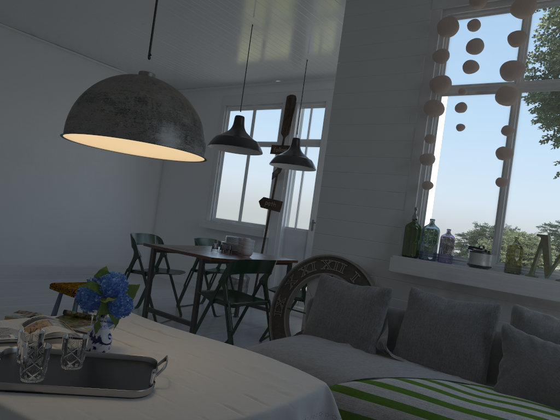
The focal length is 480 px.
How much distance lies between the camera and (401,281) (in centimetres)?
406

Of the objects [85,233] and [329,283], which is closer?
[329,283]

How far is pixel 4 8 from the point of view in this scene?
21.1ft

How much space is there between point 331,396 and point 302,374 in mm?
156

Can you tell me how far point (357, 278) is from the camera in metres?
4.19

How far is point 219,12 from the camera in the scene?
561cm

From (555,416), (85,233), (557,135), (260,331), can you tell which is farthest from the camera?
(85,233)

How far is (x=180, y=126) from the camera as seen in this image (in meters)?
1.89

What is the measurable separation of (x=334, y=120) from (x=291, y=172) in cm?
325

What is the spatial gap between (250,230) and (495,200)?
471cm

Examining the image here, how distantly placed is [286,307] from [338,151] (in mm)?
1538

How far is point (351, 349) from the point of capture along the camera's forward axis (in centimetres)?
343

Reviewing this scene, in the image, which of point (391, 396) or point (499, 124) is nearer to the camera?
point (391, 396)

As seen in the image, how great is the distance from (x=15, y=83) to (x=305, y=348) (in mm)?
6458

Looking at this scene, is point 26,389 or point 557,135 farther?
point 557,135

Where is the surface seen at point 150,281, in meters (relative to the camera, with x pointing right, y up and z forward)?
(-1.43, -0.69, 5.37)

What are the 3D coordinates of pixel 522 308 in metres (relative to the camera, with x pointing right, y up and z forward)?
(1.56, -0.57, 3.12)

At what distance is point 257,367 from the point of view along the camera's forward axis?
2127mm

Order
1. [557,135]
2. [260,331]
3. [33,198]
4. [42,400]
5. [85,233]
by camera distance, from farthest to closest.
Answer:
[85,233]
[33,198]
[260,331]
[557,135]
[42,400]

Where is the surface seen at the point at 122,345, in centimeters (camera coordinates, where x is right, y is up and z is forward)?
(-72, -58, 221)

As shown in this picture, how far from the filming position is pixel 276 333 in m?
4.55

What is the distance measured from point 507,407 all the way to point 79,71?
791cm

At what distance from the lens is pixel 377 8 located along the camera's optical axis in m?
4.42
